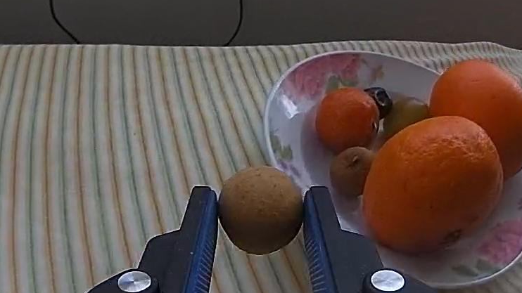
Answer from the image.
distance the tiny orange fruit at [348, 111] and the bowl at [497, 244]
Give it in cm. 11 centimetres.
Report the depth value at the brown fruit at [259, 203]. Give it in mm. 114 millimetres.
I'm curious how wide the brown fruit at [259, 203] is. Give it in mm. 24 millimetres.
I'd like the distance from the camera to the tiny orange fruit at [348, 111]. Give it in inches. 9 inches.
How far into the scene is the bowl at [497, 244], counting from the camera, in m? 0.20 metres.
